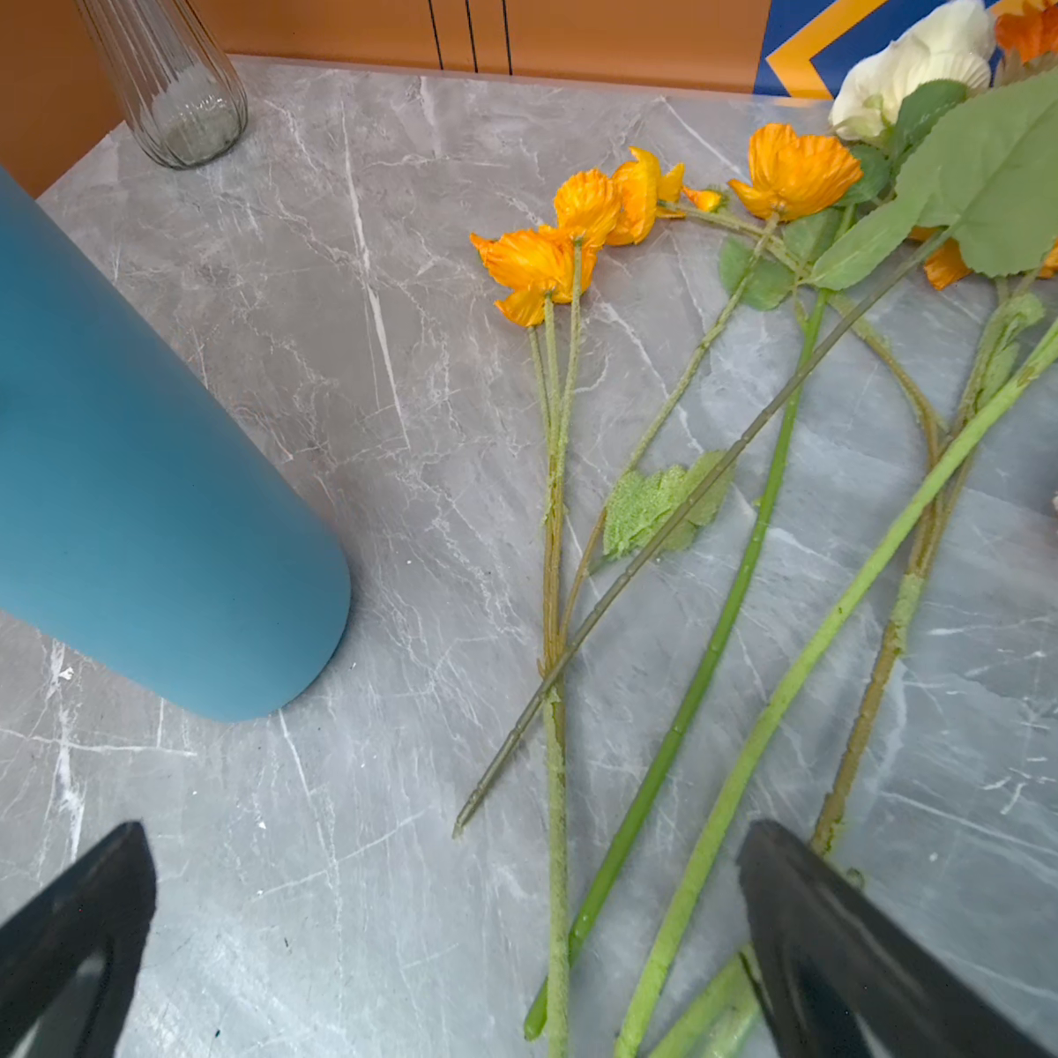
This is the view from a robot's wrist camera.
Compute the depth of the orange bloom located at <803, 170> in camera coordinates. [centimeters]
I'd estimate 29.7 centimeters.
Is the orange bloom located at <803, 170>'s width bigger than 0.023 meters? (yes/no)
yes
